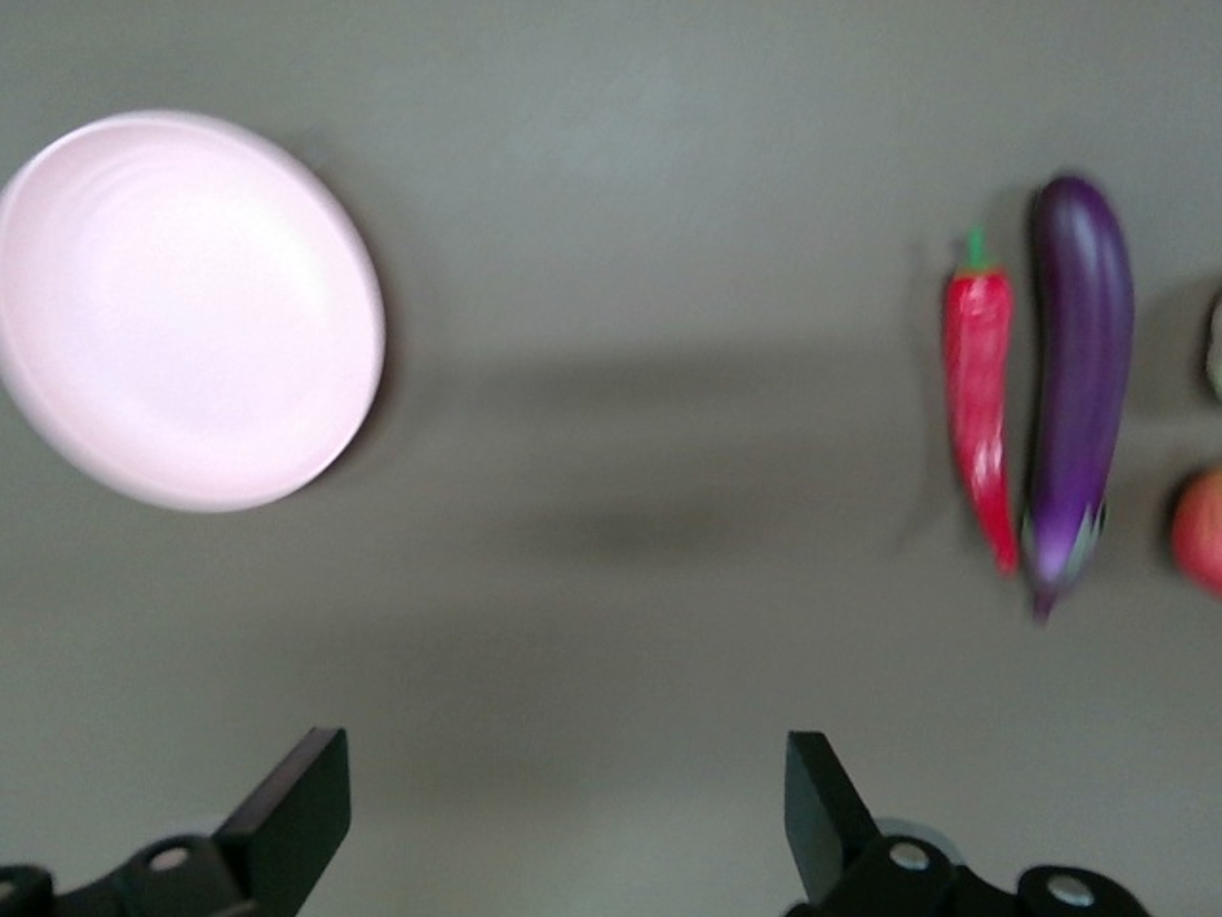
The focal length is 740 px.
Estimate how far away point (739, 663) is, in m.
0.462
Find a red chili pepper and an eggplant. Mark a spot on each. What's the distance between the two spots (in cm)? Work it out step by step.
Red chili pepper: at (974, 335), depth ≈ 38.6 cm
Eggplant: at (1083, 277), depth ≈ 36.8 cm
Difference in the image plane ≈ 5.3 cm
Depth difference = 38.6 - 36.8 = 1.8 cm
Total distance = √(difference in the image plane² + depth difference²) = √(5.3² + 1.8²) = 5.6 cm
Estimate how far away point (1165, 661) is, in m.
0.465
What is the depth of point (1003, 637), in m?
0.459
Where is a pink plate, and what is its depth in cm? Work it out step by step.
Pixel: (193, 333)
Opposite edges: (191, 115), (191, 509)
Size in pixels = 509 - 115 = 394 px
Physical size ≈ 20.3 cm
Depth = focal length × physical size / size in pixels = 740 × 20.3 / 394 = 38.1 cm
